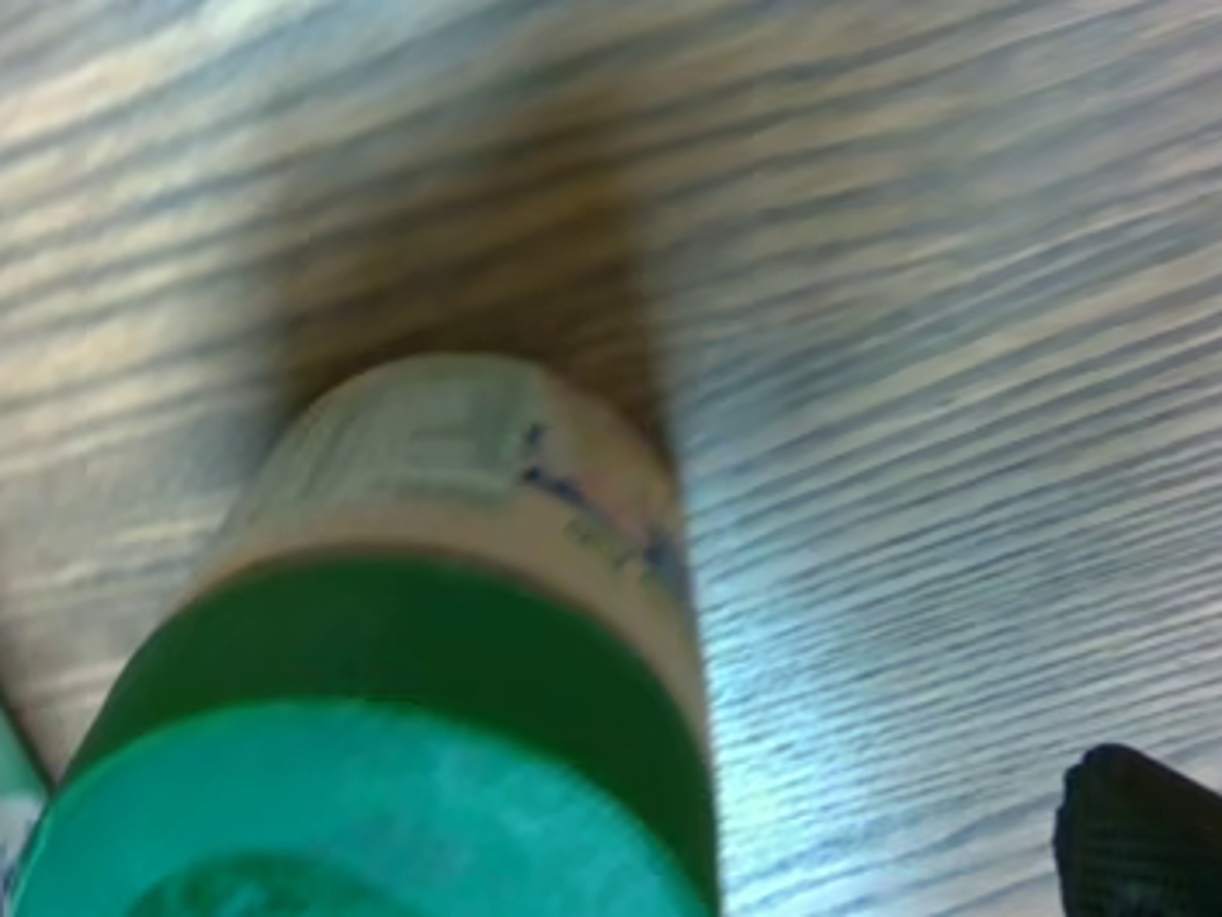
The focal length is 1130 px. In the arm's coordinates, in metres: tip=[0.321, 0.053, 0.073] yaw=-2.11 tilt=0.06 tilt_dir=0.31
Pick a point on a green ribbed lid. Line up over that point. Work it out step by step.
Green ribbed lid: at (380, 824)
Where the gripper would land: (518, 797)
Gap right in the picture ≈ -0.011 m
Gap up in the picture ≈ 0.001 m
Picture right, in the arm's axes = (cos(yaw), sin(yaw)) = (cos(-2.11), sin(-2.11)) = (-0.513, -0.858)
Picture up, in the arm's axes = (-sin(yaw), cos(yaw)) = (0.858, -0.513)
Move = gap right * picture right + gap up * picture up = -0.011 * (-0.513, -0.858) + 0.001 * (0.858, -0.513) = (0.007, 0.009) m
Goal = tip + move = (0.321, 0.053) + (0.007, 0.009) = (0.328, 0.062) m
Length of the move = sqrt(0.007^2 + 0.009^2) = 0.011 m
Lined up before the move (within 0.02 m)? 0.011 < 0.02, so yes
